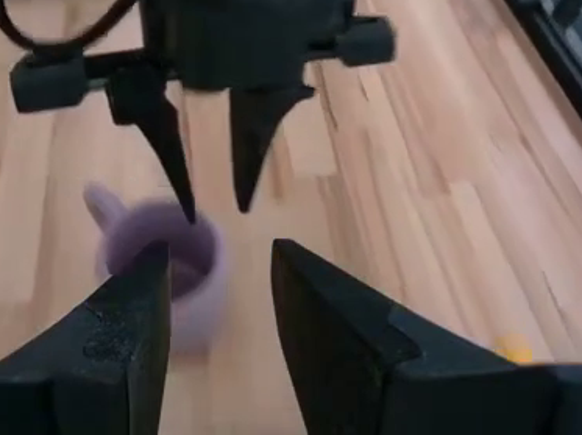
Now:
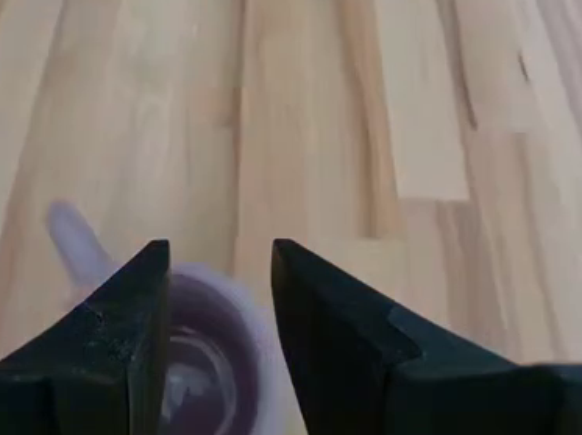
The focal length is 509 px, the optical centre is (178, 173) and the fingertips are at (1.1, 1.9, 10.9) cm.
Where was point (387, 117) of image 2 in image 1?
[283, 127]
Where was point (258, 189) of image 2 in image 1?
[206, 179]
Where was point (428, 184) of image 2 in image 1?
[311, 166]
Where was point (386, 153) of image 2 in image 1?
[284, 149]
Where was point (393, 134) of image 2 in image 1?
[288, 137]
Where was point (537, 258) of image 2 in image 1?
[379, 204]
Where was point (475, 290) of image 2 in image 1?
[345, 229]
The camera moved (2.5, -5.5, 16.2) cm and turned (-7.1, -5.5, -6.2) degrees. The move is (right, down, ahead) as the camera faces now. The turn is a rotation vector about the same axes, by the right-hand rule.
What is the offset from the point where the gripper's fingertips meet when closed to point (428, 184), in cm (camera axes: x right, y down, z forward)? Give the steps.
Same point in image 1: (311, 166)
Lens distortion: small
Corrected for the turn = (311, 166) rotated by (7.1, 5.5, 6.2) degrees = (369, 119)
Disparity in y = 119 - 184 = -65 px
Pixels from centre = 119 - 173 = -54 px
Depth = (focal length × move down - pixels from centre × move ahead) / disparity = (509 × (-5.5) - (-54) × 16.2) / (-65) = (-2799.5 - (-874.8)) / (-65) = -1924.7 / (-65) = 29.6 cm
Right of the camera = (x - centre x) × depth / focal length = (428 - 178) × 29.6 / 509 = 14.5 cm
Down from the camera = (y - centre y) × depth / focal length = (184 - 173) × 29.6 / 509 = 0.6 cm
Offset = (right, down, depth) - fingertips = (14.5, 0.6, 29.6) - (1.1, 1.9, 10.9) = (13.4, -1.3, 18.7) cm
Is that point where the fingertips would close? no
